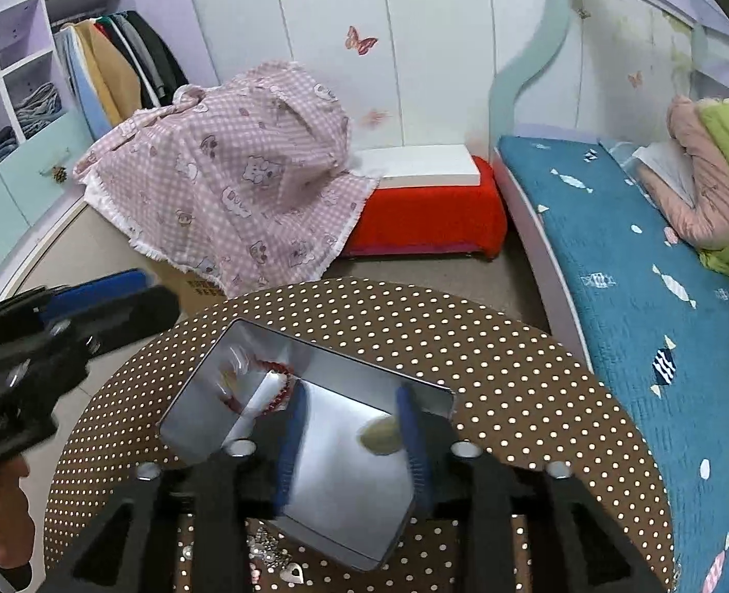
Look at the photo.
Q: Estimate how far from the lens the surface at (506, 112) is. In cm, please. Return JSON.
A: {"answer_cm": 105.3}
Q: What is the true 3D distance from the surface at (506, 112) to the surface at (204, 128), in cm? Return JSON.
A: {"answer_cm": 112.1}
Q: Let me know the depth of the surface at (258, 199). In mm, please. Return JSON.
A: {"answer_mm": 825}
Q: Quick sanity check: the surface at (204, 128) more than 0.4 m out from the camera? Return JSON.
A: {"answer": true}
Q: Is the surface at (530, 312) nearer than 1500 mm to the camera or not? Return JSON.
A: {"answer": true}
